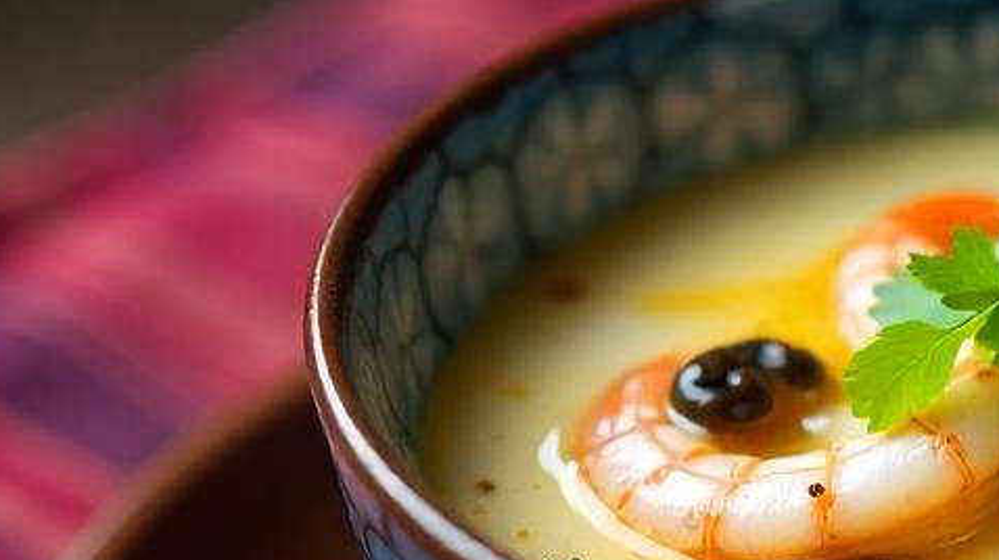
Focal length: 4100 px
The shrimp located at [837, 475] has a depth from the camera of 33.9cm.
